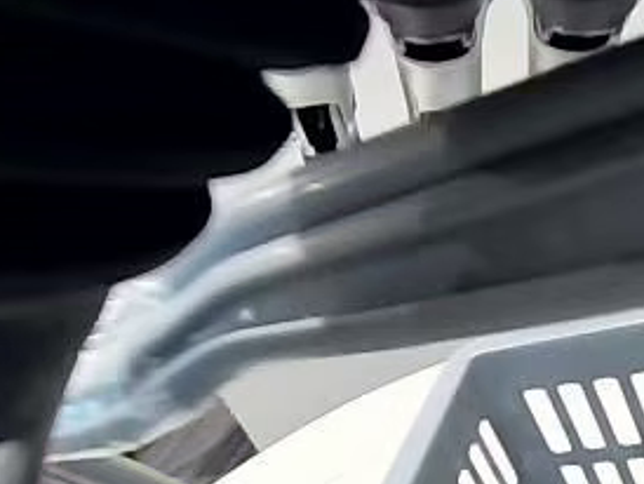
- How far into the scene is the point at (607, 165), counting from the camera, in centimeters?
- 6 centimeters.
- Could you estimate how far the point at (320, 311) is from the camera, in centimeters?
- 8 centimeters.
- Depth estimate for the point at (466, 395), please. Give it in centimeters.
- 24 centimeters.
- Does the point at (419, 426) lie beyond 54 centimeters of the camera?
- Nope.
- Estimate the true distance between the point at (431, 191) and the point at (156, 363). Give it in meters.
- 0.05 meters.
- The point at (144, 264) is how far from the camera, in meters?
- 0.07 meters.
